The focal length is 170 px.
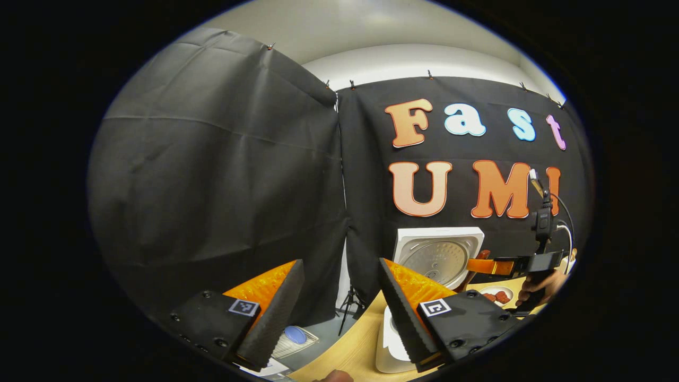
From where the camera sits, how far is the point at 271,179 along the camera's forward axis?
552mm

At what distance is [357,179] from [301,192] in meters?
0.425

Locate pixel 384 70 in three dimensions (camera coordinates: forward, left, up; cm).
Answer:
(91.4, -33.5, 102.4)

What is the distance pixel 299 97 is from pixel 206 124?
54.1cm

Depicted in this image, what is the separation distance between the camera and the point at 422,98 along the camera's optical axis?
0.785 m

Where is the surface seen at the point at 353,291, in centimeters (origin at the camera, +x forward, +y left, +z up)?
(108.1, -10.1, -84.9)

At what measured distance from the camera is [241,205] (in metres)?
0.440

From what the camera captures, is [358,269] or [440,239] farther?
[358,269]

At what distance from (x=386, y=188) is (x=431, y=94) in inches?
28.96

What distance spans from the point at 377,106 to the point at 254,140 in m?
0.820

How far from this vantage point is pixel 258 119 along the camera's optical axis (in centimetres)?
49.8

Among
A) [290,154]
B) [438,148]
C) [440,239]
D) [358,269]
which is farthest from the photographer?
[358,269]

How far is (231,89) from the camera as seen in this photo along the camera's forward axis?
367mm

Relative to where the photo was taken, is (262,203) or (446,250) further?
(262,203)

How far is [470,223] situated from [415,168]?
44.0 centimetres

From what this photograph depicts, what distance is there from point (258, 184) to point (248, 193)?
0.052 metres

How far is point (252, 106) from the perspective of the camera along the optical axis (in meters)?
0.464

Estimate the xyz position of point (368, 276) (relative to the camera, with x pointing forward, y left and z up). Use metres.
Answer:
(0.993, -0.195, -0.636)

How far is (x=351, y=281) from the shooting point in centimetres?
103.5

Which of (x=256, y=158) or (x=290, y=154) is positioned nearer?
(x=256, y=158)

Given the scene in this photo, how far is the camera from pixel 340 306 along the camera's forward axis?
1138 mm

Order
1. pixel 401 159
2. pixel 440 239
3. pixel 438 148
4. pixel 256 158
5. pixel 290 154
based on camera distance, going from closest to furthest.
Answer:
pixel 440 239
pixel 256 158
pixel 290 154
pixel 438 148
pixel 401 159

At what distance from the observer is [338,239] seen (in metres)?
0.947
